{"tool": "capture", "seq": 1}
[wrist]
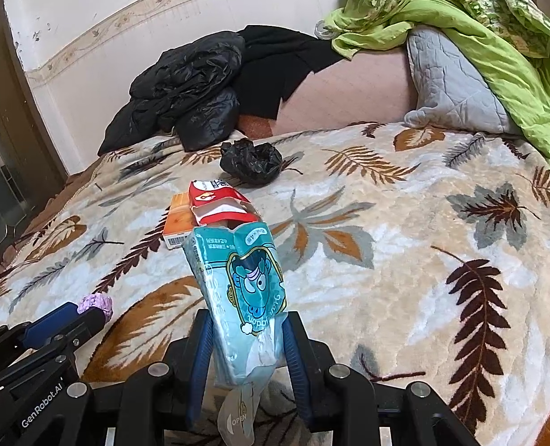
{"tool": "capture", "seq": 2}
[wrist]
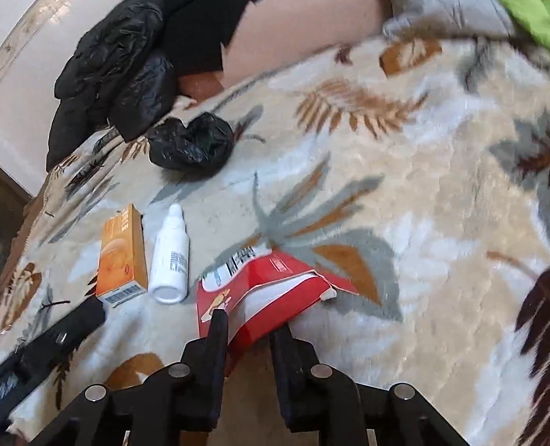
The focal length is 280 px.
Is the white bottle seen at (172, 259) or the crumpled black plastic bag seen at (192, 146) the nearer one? Comparing how far the white bottle seen at (172, 259) and the crumpled black plastic bag seen at (192, 146) are from the camera, the nearer is the white bottle.
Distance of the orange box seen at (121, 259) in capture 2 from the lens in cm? Along the camera's viewing axis, the orange box seen at (121, 259) in capture 2 is 21.7 centimeters out.
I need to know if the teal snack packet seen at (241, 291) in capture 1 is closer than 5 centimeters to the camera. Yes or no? No.
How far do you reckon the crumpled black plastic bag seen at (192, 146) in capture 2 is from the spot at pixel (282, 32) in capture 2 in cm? A straight line from the crumpled black plastic bag seen at (192, 146) in capture 2 to the spot at pixel (282, 32) in capture 2 would be 36.6 centimeters long.
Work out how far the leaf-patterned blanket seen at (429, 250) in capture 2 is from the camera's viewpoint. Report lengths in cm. The distance from the camera to the leaf-patterned blanket seen at (429, 250) in capture 2 is 14.6 centimeters.
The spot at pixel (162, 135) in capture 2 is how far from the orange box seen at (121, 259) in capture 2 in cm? The spot at pixel (162, 135) in capture 2 lies at a distance from the orange box seen at (121, 259) in capture 2 of about 13.7 centimeters.
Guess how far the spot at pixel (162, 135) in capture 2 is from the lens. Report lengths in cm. The z-distance from the camera to the spot at pixel (162, 135) in capture 2 is 26.3 centimeters.
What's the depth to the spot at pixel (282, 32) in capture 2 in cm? Measured from the camera, the spot at pixel (282, 32) in capture 2 is 43.8 centimeters away.
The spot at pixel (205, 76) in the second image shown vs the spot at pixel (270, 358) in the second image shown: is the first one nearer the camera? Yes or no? No.
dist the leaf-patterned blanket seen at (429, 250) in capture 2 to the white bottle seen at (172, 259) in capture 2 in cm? distance from the leaf-patterned blanket seen at (429, 250) in capture 2 to the white bottle seen at (172, 259) in capture 2 is roughly 18.2 centimeters
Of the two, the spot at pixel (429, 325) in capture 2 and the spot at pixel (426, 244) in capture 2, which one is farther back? Of the spot at pixel (429, 325) in capture 2 and the spot at pixel (426, 244) in capture 2, the more distant from the viewpoint is the spot at pixel (426, 244) in capture 2.
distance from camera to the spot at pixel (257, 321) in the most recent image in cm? The picture puts the spot at pixel (257, 321) in the most recent image at a depth of 10.5 centimeters.
